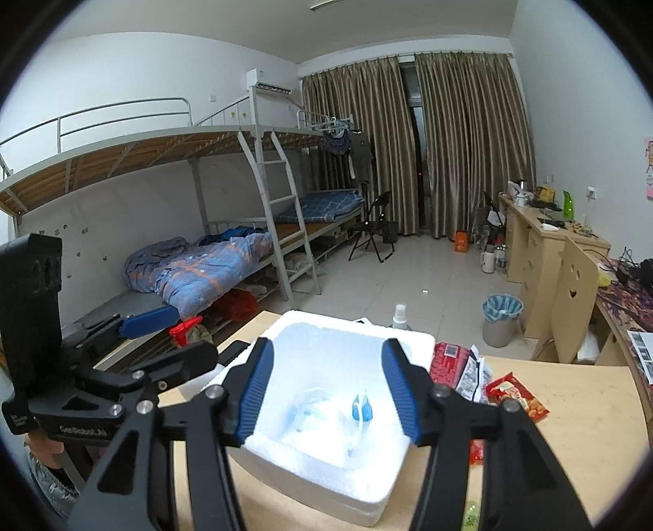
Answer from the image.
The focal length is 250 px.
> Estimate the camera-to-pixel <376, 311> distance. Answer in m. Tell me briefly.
About 1.86 m.
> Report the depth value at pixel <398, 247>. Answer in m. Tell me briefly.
Roughly 3.09 m from the viewpoint.
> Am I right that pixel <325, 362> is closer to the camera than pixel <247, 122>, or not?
yes
